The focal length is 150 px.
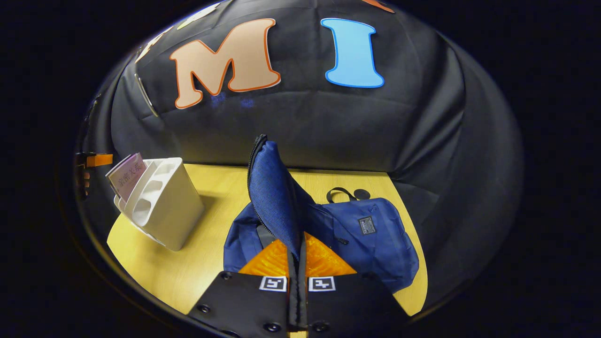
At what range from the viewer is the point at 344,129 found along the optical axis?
38.0 centimetres

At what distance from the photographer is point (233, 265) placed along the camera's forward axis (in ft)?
0.662

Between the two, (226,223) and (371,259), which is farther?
(226,223)

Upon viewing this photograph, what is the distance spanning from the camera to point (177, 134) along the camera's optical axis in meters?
0.435

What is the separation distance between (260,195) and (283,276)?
68mm

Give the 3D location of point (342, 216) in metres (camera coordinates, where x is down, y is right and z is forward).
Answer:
(0.107, 0.090, 0.307)

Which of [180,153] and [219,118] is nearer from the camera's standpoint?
[219,118]

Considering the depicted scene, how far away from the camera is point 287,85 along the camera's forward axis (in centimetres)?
30.5

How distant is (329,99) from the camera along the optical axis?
1.061 feet

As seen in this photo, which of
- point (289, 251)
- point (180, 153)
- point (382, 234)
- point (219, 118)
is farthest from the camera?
point (180, 153)

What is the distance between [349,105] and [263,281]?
400 mm

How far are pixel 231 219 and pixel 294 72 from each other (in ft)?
1.490

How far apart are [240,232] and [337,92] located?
0.418 m

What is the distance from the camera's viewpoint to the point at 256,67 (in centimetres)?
26.9

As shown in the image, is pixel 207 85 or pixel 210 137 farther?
pixel 210 137

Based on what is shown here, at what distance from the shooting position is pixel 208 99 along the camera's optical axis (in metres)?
0.332

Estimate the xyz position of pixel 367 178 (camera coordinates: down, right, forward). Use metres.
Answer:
(0.018, 0.227, 0.479)

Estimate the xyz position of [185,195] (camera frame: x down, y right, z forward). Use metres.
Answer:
(0.065, -0.307, 0.307)

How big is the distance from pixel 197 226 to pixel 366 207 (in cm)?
44.9

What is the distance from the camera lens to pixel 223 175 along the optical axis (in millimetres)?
537

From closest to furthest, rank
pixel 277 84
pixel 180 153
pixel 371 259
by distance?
pixel 371 259 < pixel 277 84 < pixel 180 153

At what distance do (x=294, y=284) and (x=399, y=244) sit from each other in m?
0.273

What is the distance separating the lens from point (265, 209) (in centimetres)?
10.8
